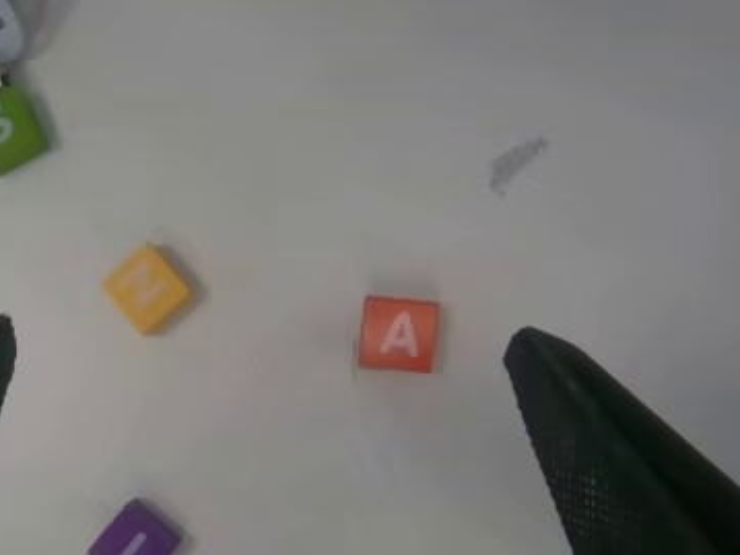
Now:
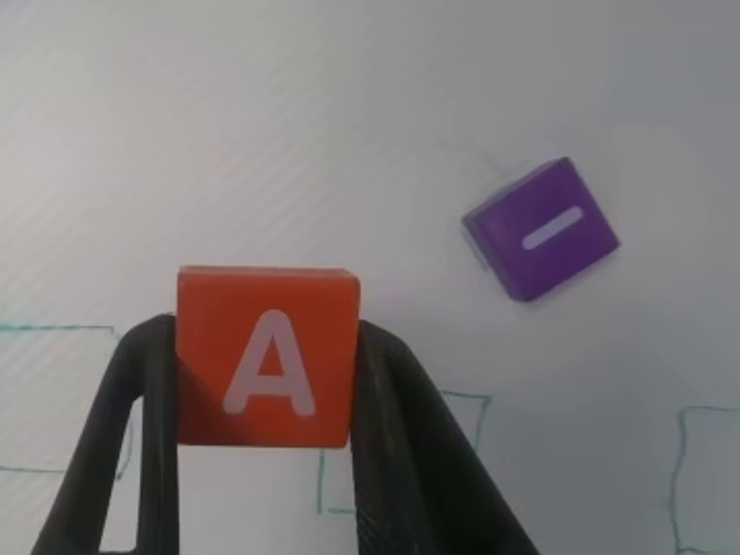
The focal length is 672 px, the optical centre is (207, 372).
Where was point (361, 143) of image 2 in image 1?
[27, 515]
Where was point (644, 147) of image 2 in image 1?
[187, 475]
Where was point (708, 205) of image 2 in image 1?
[238, 499]
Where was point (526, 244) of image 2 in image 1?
out of view
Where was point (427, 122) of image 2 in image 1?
[59, 494]
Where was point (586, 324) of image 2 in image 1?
out of view
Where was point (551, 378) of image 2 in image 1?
out of view
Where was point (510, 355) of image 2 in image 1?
out of view
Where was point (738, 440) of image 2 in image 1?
out of view
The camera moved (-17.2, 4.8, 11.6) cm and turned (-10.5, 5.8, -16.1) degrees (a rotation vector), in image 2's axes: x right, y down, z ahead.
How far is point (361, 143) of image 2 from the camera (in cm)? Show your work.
Match in image 1: (27, 515)
Lens distortion: small
Corrected for the turn = (27, 515) rotated by (10.5, -5.8, 16.1) degrees = (-61, 328)
Disparity in x = -61 - 361 = -422 px
Pixels from centre = -61 - 207 = -268 px
Depth = (focal length · move right - pixels from centre · move ahead) / disparity = (672 · (-17.2) - (-268) · 11.6) / (-422) = (-11558.4 - (-3108.8)) / (-422) = -8449.6 / (-422) = 20.0 cm
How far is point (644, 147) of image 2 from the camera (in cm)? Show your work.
Match in image 1: (187, 475)
Lens distortion: small
Corrected for the turn = (187, 475) rotated by (10.5, -5.8, 16.1) degrees = (109, 334)
Disparity in x = 109 - 644 = -535 px
Pixels from centre = 109 - 207 = -98 px
Depth = (focal length · move right - pixels from centre · move ahead) / disparity = (672 · (-17.2) - (-98) · 11.6) / (-535) = (-11558.4 - (-1136.8)) / (-535) = -10421.6 / (-535) = 19.5 cm
